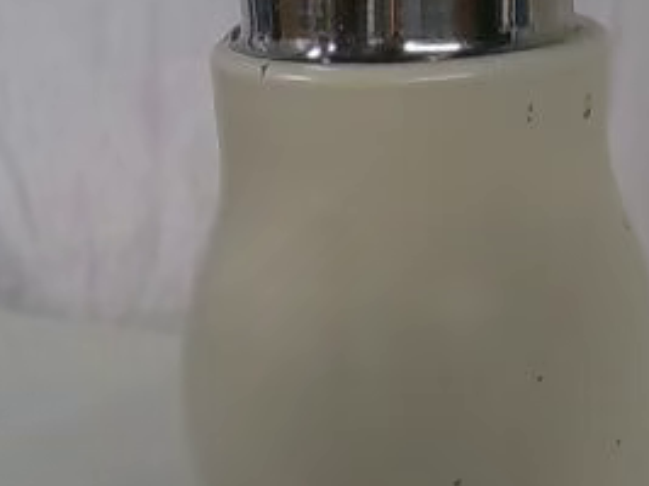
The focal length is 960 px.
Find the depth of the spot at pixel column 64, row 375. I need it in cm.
Close to 54.2 cm.
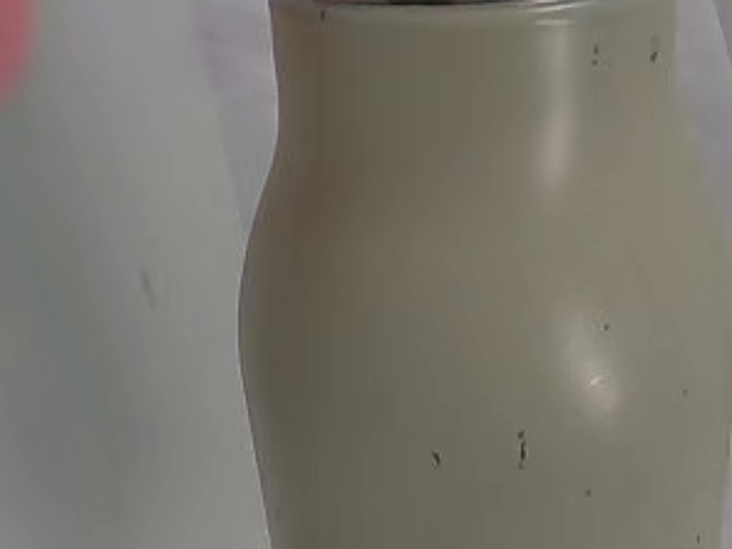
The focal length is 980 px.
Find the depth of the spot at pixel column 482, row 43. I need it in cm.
Close to 10.6 cm.
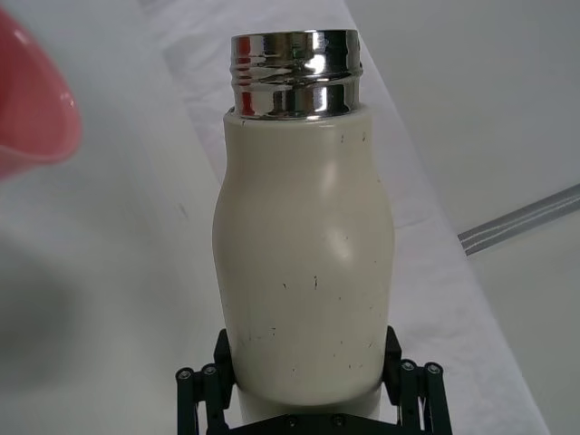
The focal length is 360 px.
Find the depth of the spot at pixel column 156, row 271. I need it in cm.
Close to 30.5 cm.
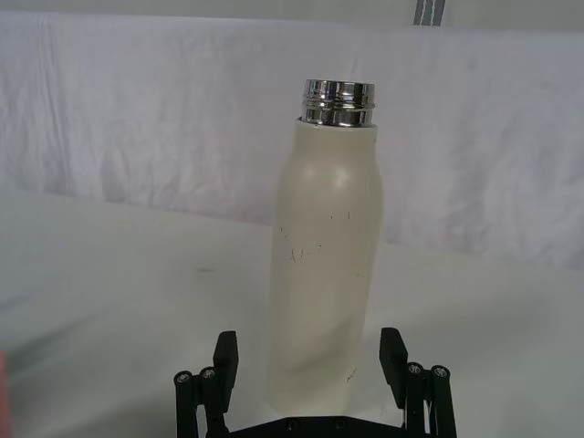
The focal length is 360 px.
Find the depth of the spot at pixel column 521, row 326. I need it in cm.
Close to 38.1 cm.
